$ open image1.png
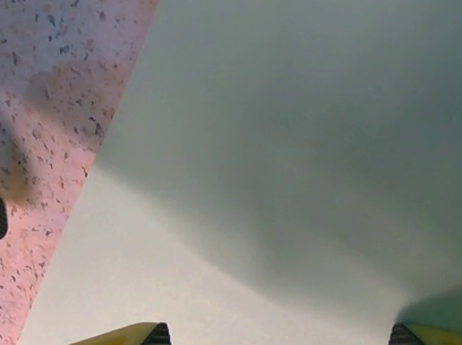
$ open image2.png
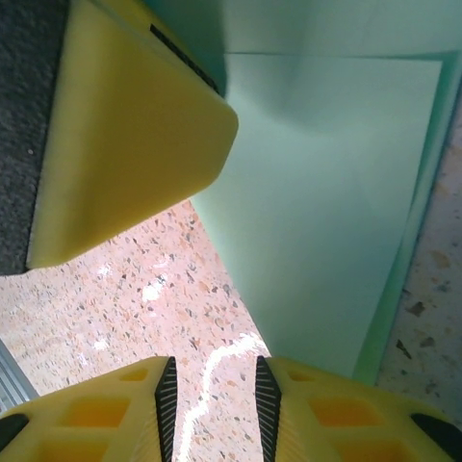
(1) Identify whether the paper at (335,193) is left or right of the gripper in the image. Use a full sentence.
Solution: For alignment with the paper at (335,193), the direction of travel is right.
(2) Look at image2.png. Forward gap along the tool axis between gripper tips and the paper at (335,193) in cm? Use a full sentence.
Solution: Projected onto the approach axis, the distance from the fingertips to the paper at (335,193) comes to 0.7 cm.
